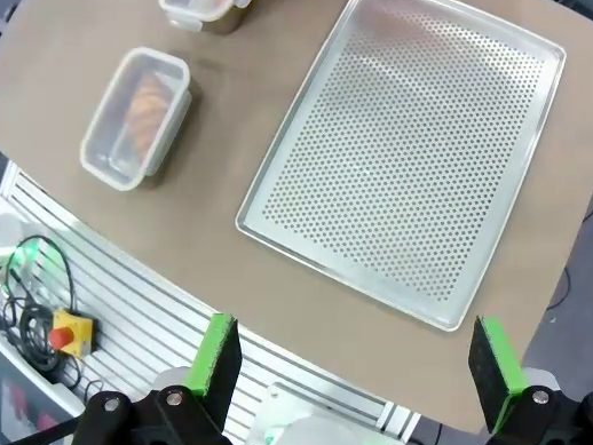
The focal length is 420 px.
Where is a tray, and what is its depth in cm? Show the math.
Position in the image: (386, 185)
Edges: (299, 92), (515, 195)
Apparent size = √((515 − 299)² + (195 − 92)²) = 239 px
Physical size ≈ 30.8 cm
Distance = focal length × physical size / apparent size = 420 × 30.8 / 239 = 54.1 cm
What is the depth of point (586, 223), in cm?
131.4
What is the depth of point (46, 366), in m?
0.64
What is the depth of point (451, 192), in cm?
50.0
